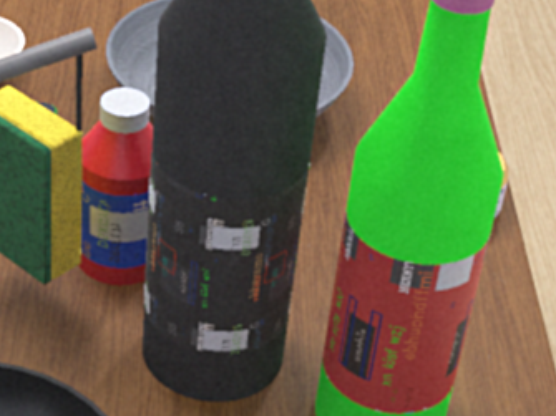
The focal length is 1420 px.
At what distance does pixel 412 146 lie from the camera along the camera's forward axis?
71.0 cm

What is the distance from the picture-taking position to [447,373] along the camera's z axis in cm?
80.2

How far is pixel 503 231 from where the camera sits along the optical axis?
1008mm

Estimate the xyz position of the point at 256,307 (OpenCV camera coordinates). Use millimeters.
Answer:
(-12, 56, 812)

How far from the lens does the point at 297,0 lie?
0.716 metres

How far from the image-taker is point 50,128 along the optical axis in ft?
2.668

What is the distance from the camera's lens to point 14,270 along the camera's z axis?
3.036 ft

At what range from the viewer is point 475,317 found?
36.81 inches

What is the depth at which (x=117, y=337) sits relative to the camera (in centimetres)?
88.7

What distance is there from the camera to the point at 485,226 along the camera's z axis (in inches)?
29.14
